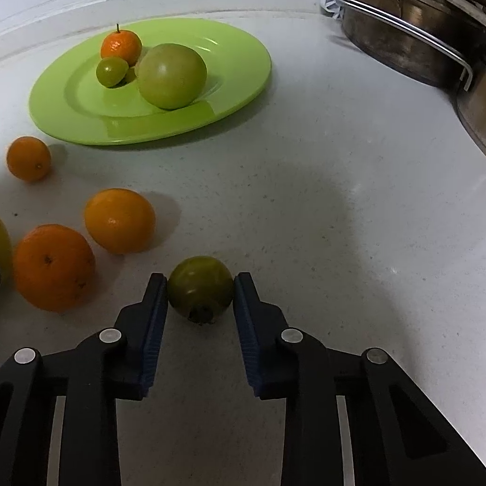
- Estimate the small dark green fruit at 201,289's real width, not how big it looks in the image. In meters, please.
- 0.027 meters
